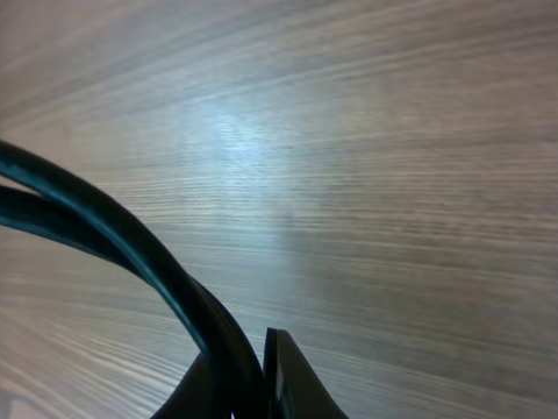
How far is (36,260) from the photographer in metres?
0.421

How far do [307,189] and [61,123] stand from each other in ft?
0.997

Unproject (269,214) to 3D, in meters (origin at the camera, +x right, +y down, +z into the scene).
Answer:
(-0.008, 0.004, 0.276)

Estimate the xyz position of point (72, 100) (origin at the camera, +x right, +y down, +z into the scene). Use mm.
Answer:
(-221, -117, 388)

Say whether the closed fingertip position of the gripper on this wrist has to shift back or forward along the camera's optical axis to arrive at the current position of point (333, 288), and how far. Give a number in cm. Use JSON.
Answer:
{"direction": "forward", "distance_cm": 15.9}

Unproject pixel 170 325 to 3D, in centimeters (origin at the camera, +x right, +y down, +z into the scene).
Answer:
(-9.5, 10.1, 32.3)

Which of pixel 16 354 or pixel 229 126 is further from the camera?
pixel 16 354

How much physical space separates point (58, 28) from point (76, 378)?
0.384 meters

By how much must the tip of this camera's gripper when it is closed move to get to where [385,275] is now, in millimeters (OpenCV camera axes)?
(72, 6, 143)

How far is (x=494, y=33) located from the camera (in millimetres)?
210

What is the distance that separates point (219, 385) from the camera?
0.221ft

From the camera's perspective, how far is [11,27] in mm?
449

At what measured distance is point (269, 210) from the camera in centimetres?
27.6

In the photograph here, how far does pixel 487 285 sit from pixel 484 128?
86 mm

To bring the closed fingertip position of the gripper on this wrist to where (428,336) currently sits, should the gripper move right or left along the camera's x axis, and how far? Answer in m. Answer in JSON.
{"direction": "right", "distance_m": 0.094}

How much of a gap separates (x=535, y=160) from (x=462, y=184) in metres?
0.036

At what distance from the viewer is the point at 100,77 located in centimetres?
36.6

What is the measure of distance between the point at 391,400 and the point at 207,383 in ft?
0.688

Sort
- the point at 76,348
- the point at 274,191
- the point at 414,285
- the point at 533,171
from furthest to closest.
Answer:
1. the point at 76,348
2. the point at 274,191
3. the point at 414,285
4. the point at 533,171

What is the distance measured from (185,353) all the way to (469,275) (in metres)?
0.226

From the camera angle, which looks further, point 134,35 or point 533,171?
point 134,35

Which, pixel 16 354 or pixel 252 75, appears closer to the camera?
pixel 252 75

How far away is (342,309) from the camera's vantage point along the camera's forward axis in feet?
0.823

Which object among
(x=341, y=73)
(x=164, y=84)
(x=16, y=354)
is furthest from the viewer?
(x=16, y=354)

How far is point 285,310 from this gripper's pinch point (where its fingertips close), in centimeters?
18.0

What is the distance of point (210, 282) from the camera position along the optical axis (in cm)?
30.2

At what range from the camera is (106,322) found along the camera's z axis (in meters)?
0.363
